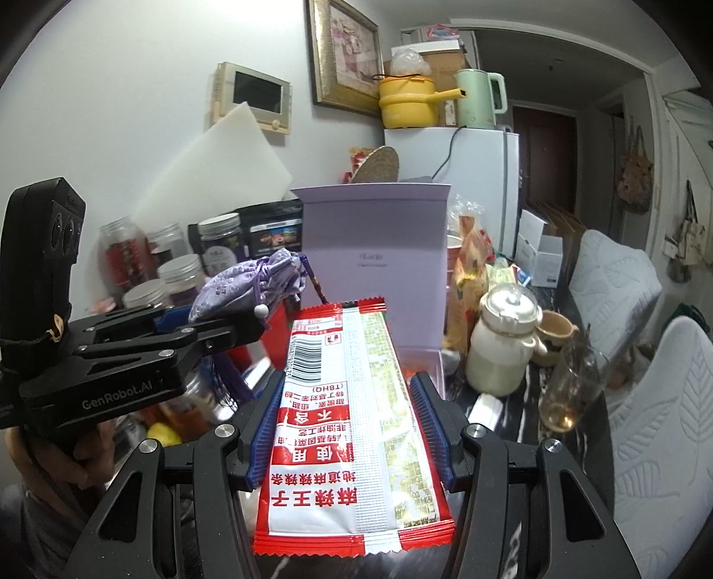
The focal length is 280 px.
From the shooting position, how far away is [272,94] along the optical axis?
0.488m

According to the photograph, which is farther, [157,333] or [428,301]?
[428,301]

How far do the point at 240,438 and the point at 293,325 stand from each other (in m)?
0.080

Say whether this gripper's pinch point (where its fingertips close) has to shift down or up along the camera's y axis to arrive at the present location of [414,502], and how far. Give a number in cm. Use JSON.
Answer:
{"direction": "down", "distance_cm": 1.9}

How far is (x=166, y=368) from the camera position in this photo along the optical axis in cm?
8.4

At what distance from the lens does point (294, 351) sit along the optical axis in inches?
4.94

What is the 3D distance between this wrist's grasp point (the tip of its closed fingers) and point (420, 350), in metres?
0.287

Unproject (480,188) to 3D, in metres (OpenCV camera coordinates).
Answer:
(0.456, -0.409, 0.831)

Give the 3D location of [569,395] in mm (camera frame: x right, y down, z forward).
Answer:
(280, 117, 254)

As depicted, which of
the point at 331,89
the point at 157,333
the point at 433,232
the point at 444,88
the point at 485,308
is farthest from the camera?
the point at 444,88

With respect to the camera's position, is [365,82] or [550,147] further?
[550,147]

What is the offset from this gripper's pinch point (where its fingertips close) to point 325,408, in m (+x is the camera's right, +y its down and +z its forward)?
(-0.010, 0.001, -0.035)

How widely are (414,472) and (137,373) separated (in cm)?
10.2

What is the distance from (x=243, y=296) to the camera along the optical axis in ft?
0.469

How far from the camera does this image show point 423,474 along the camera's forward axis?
0.069 metres

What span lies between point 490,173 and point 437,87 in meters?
0.409

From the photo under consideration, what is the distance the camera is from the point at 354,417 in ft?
0.294

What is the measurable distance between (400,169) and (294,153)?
0.458 meters

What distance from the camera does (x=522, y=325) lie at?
0.294 meters

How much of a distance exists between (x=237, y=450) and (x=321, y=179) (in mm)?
821

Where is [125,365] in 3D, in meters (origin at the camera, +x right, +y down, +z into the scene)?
(-0.086, 0.024, 0.077)

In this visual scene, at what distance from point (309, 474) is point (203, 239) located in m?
0.337

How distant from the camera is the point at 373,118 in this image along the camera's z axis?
3.131 feet

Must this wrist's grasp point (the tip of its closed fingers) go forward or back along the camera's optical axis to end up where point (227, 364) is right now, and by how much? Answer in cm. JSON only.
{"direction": "forward", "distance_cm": 4.5}

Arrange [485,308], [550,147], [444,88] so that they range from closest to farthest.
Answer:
[485,308] < [444,88] < [550,147]

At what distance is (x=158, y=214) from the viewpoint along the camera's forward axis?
1.188 feet
